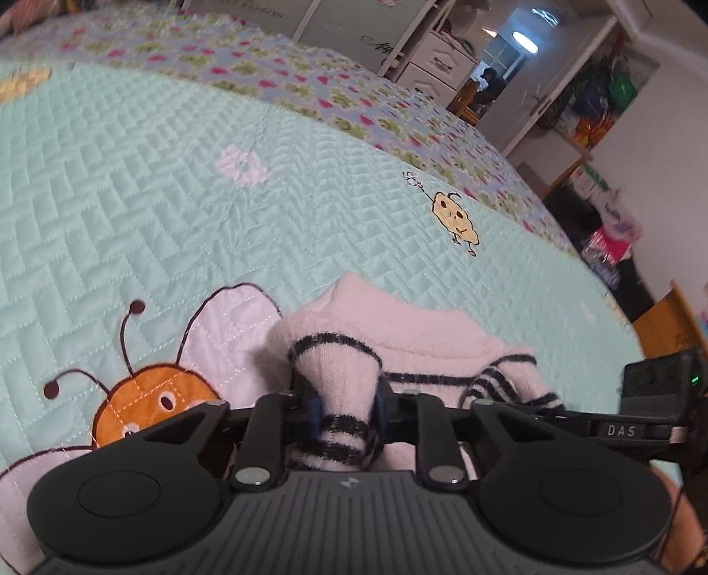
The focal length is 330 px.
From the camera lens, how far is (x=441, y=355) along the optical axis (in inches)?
7.28

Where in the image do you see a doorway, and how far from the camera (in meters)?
(503, 73), 3.465 meters

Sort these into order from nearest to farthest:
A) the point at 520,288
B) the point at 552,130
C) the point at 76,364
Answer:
1. the point at 76,364
2. the point at 520,288
3. the point at 552,130

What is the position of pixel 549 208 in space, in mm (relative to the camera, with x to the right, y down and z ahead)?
(923, -422, 1268)

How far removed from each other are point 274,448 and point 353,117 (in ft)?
1.658

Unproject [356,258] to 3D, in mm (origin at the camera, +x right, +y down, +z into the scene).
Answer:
(6, -30, 239)

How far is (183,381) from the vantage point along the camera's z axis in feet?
0.421

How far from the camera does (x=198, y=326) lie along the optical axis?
0.148 m

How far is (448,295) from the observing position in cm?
27.0

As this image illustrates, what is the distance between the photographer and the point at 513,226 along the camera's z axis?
1.654ft

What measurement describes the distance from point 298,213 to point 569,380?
326mm

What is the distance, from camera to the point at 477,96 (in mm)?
3285

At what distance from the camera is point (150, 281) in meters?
0.147

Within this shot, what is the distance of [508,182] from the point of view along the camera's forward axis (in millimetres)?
737

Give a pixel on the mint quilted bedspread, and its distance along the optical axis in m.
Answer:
(133, 186), 0.176 m

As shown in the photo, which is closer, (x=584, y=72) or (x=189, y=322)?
(x=189, y=322)

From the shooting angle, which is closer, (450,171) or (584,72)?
(450,171)

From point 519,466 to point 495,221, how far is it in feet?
1.576

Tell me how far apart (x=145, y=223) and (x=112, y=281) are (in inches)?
1.87
